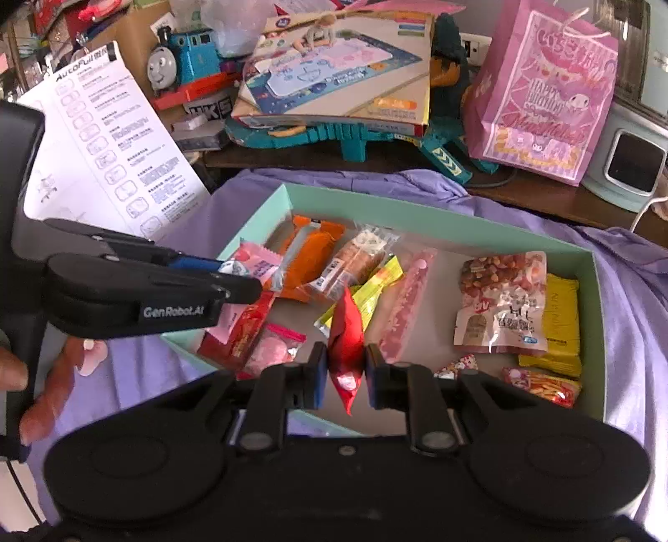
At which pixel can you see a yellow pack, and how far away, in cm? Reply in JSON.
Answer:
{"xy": [562, 321], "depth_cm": 24.8}

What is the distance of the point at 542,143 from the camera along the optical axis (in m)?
0.363

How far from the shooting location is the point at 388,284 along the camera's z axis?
1.001ft

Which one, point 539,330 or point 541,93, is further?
point 541,93

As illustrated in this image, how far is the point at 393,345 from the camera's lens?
266 mm

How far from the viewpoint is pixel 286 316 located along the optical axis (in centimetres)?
31.1

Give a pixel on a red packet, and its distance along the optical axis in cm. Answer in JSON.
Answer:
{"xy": [345, 329], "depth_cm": 13.3}

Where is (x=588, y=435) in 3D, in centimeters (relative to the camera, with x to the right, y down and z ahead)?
(5.3, 3.5, 4.5)

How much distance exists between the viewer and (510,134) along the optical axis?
0.362m

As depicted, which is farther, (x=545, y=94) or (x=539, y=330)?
(x=545, y=94)

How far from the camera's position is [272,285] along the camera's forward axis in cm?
32.3

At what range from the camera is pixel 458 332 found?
271mm

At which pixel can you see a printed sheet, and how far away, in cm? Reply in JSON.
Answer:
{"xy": [105, 138], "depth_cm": 41.8}

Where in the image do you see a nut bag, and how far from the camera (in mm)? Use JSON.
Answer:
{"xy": [503, 300], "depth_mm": 267}

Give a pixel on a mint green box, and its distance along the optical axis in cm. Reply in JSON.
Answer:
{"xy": [457, 227], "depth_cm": 32.1}

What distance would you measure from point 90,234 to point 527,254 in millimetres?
373

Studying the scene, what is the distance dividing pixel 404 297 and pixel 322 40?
1.427 ft

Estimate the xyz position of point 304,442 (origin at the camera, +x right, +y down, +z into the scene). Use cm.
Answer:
(-0.8, 3.4, 5.6)

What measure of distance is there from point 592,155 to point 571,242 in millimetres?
180

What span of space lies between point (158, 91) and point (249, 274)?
0.579 meters

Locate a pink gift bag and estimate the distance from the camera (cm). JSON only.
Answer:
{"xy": [543, 96], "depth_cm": 29.4}

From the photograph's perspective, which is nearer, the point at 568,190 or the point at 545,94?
the point at 545,94

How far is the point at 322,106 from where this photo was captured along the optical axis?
41.0 centimetres
